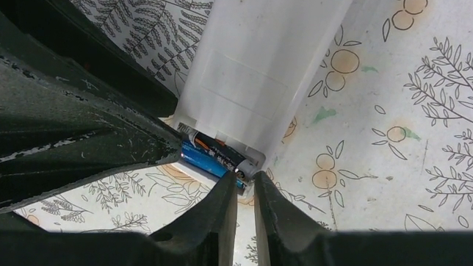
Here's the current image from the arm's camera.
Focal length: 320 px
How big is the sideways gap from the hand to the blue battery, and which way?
left by 2.6 cm
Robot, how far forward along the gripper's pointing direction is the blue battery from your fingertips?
1.9 cm
